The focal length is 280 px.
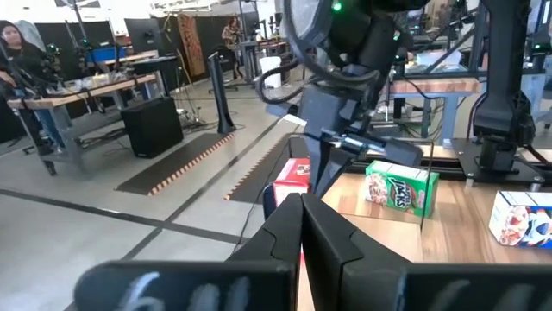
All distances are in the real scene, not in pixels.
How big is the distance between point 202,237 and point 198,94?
13.338 ft

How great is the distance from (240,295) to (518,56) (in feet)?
2.008

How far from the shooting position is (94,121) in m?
3.318

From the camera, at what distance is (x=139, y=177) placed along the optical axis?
2.831 metres

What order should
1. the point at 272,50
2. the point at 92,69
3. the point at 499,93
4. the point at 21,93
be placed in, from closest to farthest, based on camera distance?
the point at 499,93
the point at 21,93
the point at 92,69
the point at 272,50

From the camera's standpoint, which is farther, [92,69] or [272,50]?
[272,50]

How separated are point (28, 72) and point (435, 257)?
3.828 metres

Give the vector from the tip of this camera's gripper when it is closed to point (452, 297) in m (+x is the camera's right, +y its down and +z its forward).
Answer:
(0.013, -0.001, -0.073)

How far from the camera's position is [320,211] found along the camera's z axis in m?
0.087

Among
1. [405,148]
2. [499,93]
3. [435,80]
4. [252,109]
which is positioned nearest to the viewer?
[405,148]

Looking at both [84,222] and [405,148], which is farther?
[84,222]

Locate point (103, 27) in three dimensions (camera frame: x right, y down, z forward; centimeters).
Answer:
(-258.1, -192.8, 408.1)

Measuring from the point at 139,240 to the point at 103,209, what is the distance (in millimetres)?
687

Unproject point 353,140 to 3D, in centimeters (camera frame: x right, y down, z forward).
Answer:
(8.1, -1.9, 30.1)

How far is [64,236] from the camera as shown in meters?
2.050

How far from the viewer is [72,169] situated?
3.227 meters

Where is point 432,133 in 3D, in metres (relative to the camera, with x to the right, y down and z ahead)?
(1.382, -0.219, 2.482)

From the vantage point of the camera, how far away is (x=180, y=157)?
3.190m

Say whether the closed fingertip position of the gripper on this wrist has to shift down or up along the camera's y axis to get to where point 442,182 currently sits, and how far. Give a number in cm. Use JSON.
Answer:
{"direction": "down", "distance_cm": 3.4}

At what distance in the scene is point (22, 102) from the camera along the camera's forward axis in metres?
2.901

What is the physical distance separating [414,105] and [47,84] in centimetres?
390.0

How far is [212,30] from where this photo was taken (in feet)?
17.797

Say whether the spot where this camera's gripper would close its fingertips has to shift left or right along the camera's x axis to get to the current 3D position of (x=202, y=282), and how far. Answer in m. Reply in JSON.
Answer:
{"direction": "left", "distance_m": 0.020}

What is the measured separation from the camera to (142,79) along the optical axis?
3.575 metres

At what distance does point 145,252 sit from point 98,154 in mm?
2389

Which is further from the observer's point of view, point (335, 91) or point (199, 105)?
point (199, 105)

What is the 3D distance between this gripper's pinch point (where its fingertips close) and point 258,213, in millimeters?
1958
